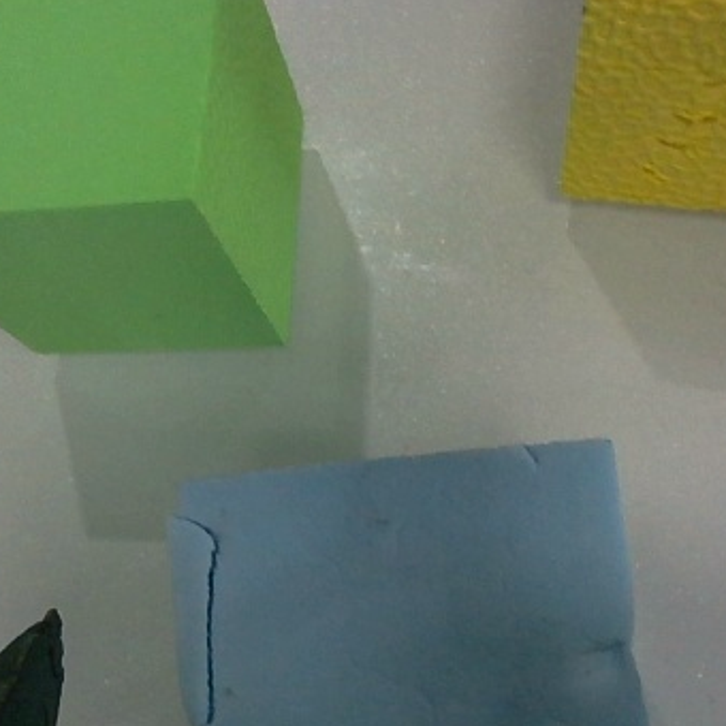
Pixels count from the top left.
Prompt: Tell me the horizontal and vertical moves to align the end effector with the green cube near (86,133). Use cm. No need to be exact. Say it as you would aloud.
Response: Five centimetres to the left; four centimetres up.

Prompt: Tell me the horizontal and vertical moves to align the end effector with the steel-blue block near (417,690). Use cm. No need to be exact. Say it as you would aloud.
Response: One centimetre to the right; one centimetre down.

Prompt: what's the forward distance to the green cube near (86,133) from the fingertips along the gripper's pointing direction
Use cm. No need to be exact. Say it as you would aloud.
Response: Seven centimetres.

